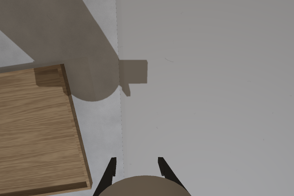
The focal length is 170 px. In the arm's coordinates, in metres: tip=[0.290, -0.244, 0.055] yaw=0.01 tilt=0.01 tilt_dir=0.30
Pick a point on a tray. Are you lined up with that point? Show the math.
Tray: at (19, 135)
Going straight down, the gripper lands at: (132, 121)
Offset right in the picture ≈ -0.158 m
Offset up in the picture ≈ -0.019 m
Picture right, in the arm's axes = (cos(yaw), sin(yaw)) = (cos(0.01), sin(0.01)) = (1.000, 0.010)
Picture up, in the arm's axes = (-sin(yaw), cos(yaw)) = (-0.010, 1.000)
Move = offset right × picture right + offset up × picture up = -0.158 × (1.000, 0.010) + (-0.019) × (-0.010, 1.000) = (-0.158, -0.021) m
New position = tip + move = (0.290, -0.244) + (-0.158, -0.021) = (0.132, -0.265) m
Length of the move = √((-0.158)² + (-0.021)²) = 0.159 m
Lined up (within 0.02 m)? 0.159 ≥ 0.02, so no
